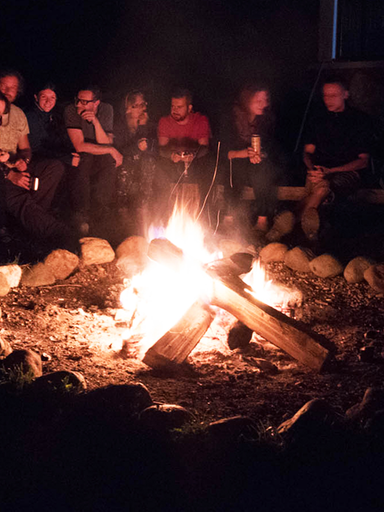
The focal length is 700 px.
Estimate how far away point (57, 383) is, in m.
3.19
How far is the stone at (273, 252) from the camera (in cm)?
578.1
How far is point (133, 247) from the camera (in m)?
5.72
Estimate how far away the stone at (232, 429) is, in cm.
281.2
